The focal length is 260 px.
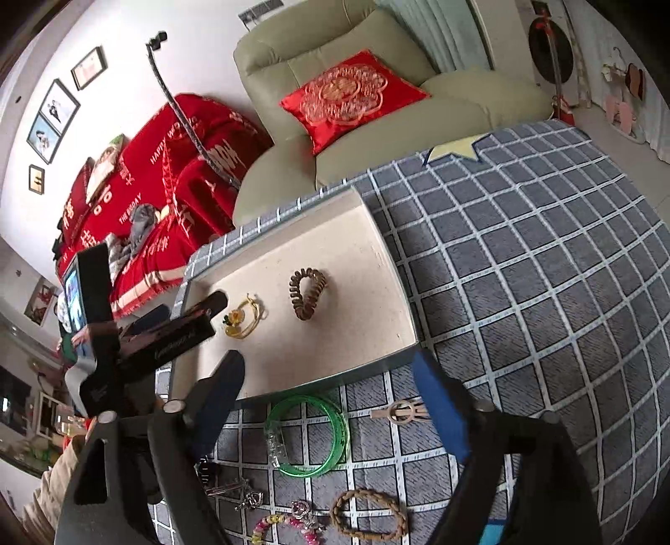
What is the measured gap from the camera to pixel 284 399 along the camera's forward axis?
0.209 meters

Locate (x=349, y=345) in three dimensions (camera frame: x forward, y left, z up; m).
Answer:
(0.221, -0.018, -0.052)

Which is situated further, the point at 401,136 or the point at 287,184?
the point at 287,184

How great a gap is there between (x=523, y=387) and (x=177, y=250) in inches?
43.91

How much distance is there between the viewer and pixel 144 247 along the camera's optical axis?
3.522 feet

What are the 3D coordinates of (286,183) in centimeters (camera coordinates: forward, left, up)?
(60.9, 10.4, 25.8)

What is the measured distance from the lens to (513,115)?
398mm

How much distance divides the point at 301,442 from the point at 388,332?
122mm

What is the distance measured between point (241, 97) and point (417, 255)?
153.8 centimetres

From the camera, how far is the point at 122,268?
3.858 ft

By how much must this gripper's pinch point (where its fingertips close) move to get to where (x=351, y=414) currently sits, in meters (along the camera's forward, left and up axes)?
(0.060, -0.018, -0.066)

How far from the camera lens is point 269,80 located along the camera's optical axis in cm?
80.8

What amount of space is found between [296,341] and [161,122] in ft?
5.040

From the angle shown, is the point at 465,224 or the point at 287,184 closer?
the point at 465,224

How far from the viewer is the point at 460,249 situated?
0.716 ft

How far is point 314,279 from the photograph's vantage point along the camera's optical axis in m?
0.267

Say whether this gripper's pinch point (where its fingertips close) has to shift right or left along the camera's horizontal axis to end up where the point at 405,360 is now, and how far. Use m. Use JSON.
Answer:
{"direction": "right", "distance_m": 0.057}

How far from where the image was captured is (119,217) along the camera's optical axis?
1.291 metres

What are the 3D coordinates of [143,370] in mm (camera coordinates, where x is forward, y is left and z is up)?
(135, 125, -57)

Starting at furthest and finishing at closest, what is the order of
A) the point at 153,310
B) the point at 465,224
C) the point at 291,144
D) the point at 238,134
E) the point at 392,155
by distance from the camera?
the point at 238,134
the point at 291,144
the point at 392,155
the point at 153,310
the point at 465,224

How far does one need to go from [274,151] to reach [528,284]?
830 mm

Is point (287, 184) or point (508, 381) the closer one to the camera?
point (508, 381)

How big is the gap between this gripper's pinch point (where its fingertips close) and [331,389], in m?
0.094

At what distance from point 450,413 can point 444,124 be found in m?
0.638

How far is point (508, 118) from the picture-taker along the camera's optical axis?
40.8cm

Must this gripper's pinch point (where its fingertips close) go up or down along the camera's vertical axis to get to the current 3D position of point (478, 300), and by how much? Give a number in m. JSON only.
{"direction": "up", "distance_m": 0.025}

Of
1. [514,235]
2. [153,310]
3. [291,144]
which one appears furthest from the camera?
[291,144]
